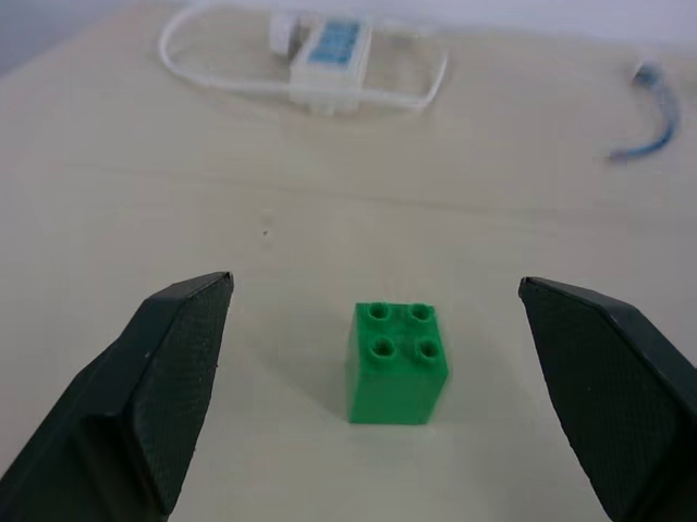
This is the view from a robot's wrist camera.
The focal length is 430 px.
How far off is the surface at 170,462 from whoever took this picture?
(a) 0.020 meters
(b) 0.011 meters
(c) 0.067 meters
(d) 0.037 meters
(c) 0.067 meters
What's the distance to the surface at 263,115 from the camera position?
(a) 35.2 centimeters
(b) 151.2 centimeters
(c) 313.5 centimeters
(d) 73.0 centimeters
(a) 35.2 centimeters
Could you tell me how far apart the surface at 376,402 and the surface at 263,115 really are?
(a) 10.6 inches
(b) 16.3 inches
(a) 10.6 inches
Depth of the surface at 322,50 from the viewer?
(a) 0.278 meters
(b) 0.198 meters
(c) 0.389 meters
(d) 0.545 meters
(c) 0.389 meters
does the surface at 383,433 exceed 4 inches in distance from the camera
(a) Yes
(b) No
(a) Yes
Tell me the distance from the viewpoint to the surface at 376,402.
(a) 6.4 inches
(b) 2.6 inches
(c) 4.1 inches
(a) 6.4 inches
